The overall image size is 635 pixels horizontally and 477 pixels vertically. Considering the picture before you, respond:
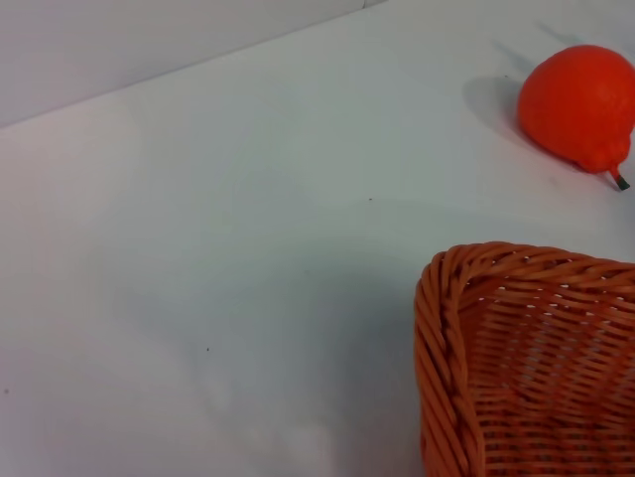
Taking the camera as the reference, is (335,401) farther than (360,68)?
No

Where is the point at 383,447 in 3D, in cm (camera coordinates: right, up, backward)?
(3.4, -9.7, -28.6)

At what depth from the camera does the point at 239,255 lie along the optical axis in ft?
1.109

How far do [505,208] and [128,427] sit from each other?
0.859 ft

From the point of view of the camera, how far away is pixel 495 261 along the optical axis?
26.2 centimetres

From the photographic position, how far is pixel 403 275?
13.69 inches

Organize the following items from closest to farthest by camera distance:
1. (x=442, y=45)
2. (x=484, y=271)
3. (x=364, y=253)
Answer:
(x=484, y=271), (x=364, y=253), (x=442, y=45)

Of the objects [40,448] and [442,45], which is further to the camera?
[442,45]

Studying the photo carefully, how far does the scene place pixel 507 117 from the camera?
1.479 ft

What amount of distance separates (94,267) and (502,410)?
0.219m

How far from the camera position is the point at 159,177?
1.189 feet

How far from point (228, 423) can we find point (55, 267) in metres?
0.121

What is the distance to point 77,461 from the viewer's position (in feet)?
0.850

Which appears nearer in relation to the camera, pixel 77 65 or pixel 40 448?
pixel 40 448

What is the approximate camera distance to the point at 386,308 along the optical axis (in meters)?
0.333

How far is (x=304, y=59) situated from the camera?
45.4 centimetres

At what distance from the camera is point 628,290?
0.878ft

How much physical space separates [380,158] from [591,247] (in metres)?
0.145

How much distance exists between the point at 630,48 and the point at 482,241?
30.1 centimetres

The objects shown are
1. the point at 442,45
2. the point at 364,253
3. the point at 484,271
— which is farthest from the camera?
the point at 442,45

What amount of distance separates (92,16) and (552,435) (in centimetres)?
33.3

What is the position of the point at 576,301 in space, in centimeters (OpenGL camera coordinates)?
(11.9, -2.7, -27.3)

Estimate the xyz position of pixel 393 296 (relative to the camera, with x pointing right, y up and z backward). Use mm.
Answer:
(46, -31, -338)
